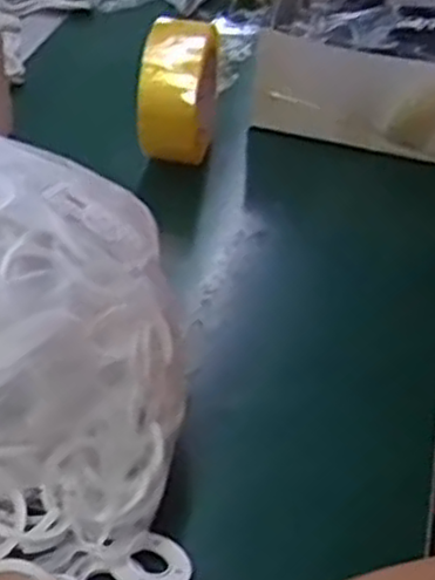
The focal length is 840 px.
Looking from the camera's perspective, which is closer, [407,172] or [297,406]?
[297,406]

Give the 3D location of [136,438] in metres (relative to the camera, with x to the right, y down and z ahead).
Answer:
(-0.044, 0.081, 0.448)

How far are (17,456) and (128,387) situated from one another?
0.07m

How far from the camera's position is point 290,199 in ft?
2.54

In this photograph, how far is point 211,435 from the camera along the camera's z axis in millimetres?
526

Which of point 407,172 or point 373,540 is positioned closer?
point 373,540

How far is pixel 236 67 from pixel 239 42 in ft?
0.13

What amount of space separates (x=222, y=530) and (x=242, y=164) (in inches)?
14.61

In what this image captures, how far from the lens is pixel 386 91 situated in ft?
2.33

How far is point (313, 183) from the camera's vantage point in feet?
2.53

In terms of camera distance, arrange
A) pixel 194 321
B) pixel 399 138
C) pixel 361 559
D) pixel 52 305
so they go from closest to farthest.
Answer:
pixel 52 305, pixel 361 559, pixel 194 321, pixel 399 138

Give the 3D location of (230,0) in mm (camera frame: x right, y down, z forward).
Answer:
(14, -338, 1019)

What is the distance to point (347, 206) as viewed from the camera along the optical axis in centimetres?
75.8

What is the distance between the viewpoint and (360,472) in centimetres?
54.5

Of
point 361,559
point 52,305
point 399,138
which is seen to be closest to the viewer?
point 52,305

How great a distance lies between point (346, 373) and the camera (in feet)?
1.90

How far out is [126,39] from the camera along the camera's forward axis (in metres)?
0.96

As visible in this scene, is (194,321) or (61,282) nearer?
(61,282)

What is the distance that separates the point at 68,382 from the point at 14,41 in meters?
0.56

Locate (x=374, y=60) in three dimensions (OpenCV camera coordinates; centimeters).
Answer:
(12.6, -18.3, 69.7)

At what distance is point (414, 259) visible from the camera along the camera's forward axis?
73.9 cm

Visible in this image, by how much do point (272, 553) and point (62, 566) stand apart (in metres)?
0.16

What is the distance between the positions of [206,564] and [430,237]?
1.175 feet
